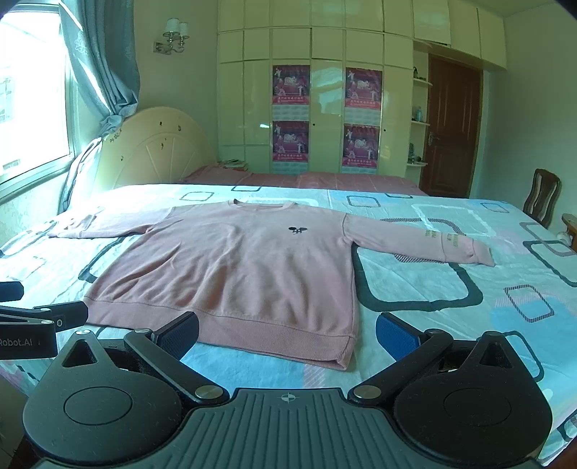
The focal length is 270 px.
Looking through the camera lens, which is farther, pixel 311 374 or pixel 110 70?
pixel 110 70

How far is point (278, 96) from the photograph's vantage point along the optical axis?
2446mm

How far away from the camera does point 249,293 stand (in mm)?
386

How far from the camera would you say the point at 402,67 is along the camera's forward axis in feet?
6.946

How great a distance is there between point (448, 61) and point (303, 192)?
10.547 ft

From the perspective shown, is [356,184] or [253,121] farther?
[253,121]

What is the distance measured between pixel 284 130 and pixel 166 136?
131.5 centimetres

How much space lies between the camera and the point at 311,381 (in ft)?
0.852

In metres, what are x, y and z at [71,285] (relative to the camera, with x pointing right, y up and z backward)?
(-0.395, -0.063, -0.372)

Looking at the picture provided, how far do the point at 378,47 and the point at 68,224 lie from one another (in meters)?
2.899

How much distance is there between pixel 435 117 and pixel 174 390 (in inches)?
142.68

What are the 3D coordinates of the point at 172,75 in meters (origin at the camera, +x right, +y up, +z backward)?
(-0.907, 1.360, -1.642)

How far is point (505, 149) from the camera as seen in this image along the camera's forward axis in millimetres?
2246

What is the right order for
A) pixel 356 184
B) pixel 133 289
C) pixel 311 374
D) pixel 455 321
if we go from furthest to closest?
1. pixel 356 184
2. pixel 133 289
3. pixel 455 321
4. pixel 311 374

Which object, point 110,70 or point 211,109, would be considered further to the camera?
point 211,109

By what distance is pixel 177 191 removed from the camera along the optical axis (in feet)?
2.921

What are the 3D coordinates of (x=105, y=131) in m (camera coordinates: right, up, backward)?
(-0.957, 0.622, -1.072)

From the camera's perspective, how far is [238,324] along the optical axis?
13.07 inches

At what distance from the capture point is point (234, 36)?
6.981 feet

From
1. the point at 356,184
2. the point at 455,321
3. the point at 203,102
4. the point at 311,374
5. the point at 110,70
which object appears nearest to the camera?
the point at 311,374

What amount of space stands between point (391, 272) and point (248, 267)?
0.247 m

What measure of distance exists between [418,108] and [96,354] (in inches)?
133.80

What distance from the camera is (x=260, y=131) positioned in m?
2.645
